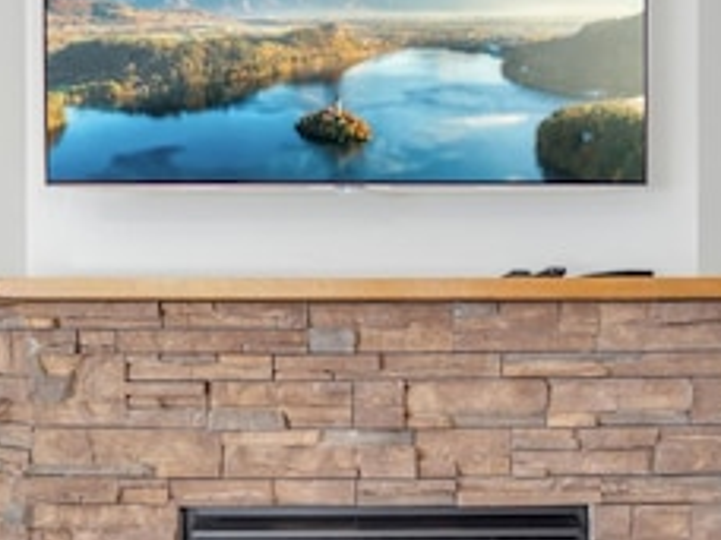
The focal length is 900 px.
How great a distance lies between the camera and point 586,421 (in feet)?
5.90

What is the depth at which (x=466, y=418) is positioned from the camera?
180cm

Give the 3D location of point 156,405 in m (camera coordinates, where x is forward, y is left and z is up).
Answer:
(1.83, 0.42, -0.29)

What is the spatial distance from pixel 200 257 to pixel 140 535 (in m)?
0.64

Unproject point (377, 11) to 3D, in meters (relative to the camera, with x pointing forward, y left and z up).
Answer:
(1.99, -0.04, 0.54)

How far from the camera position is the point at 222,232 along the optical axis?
2.08 meters

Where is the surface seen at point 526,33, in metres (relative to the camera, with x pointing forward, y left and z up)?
(1.98, -0.36, 0.49)

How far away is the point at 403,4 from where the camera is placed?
6.53 feet

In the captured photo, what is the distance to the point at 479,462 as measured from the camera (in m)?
1.79

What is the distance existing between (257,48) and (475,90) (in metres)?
0.47

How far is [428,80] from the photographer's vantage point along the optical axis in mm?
1976

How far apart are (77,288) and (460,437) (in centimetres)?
82

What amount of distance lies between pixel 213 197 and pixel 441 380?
69 centimetres

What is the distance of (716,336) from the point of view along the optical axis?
179 cm

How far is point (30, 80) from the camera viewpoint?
222cm

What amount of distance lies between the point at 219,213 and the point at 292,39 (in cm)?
41

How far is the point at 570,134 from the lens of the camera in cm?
195

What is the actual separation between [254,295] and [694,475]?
3.17 feet

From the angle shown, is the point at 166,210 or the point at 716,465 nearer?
the point at 716,465
